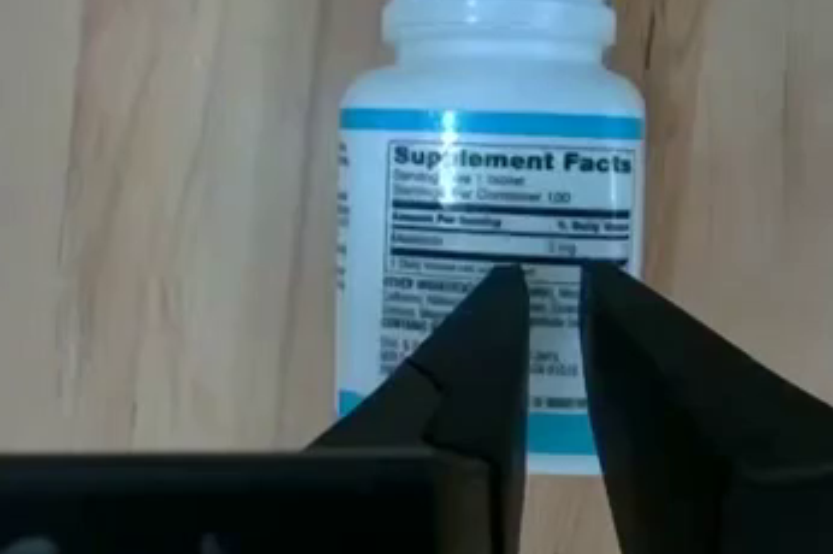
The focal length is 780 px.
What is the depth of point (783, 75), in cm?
14.9
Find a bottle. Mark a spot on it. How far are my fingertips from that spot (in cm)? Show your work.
Where the fingertips would meet: at (551, 301), depth ≈ 11.0 cm
Bottle: at (489, 128), depth ≈ 11.6 cm
Ahead = object depth - fingertip depth = 11.6 - 11.0 = 0.6 cm
Right of the fingertips ≈ -0.8 cm
Down from the fingertips ≈ -2.4 cm
Total distance = √(ahead² + right² + down²) = √(0.6² + (-0.8)² + (-2.4)²) = 2.6 cm
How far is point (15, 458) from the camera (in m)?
0.036
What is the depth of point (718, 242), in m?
0.151
